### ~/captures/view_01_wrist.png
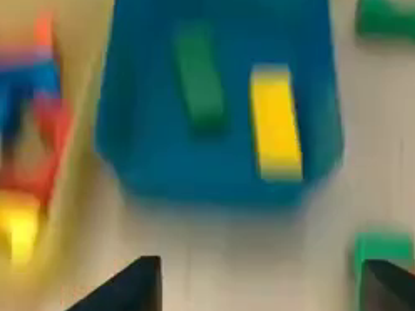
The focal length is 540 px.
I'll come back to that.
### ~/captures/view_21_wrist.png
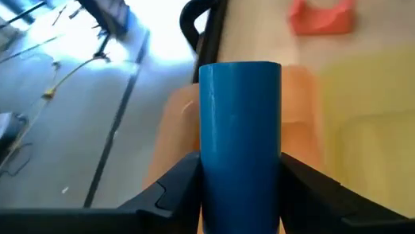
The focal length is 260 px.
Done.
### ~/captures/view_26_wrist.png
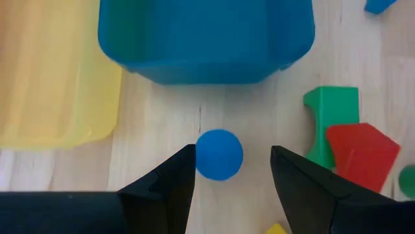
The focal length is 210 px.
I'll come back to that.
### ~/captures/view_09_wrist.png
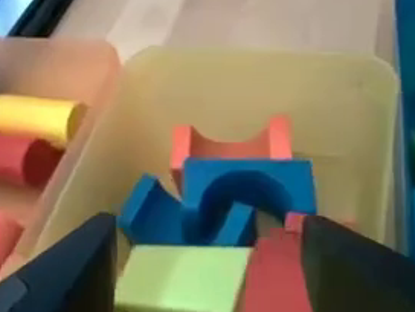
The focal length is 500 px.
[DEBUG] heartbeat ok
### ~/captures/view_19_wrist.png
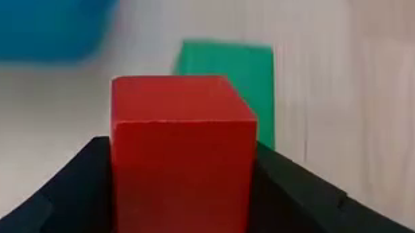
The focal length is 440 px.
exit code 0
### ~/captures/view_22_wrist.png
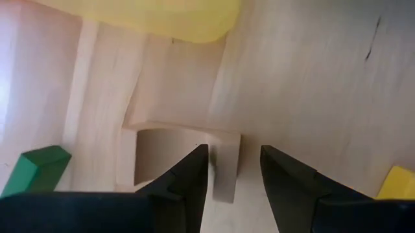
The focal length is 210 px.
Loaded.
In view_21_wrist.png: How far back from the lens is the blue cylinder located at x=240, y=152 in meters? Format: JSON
{"result_m": 0.077}

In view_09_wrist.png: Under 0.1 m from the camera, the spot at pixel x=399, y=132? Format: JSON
{"result": false}

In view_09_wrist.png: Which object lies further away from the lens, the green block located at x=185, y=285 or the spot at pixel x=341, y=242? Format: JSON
{"result": "green block located at x=185, y=285"}

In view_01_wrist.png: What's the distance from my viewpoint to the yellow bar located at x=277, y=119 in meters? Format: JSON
{"result_m": 0.336}

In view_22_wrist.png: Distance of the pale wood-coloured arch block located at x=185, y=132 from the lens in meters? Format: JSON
{"result_m": 0.127}

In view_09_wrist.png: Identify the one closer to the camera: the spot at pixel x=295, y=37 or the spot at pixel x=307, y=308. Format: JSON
{"result": "spot at pixel x=307, y=308"}

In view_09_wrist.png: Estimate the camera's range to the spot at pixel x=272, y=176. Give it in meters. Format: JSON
{"result_m": 0.230}

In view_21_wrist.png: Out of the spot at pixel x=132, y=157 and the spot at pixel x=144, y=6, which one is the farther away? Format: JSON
{"result": "spot at pixel x=144, y=6"}

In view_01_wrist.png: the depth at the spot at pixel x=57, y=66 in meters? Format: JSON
{"result_m": 0.347}

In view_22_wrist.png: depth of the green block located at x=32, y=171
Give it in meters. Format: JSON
{"result_m": 0.123}

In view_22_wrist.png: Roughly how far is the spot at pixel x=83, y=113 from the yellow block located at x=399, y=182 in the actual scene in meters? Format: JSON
{"result_m": 0.186}

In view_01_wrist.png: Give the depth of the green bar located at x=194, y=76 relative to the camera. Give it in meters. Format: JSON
{"result_m": 0.353}

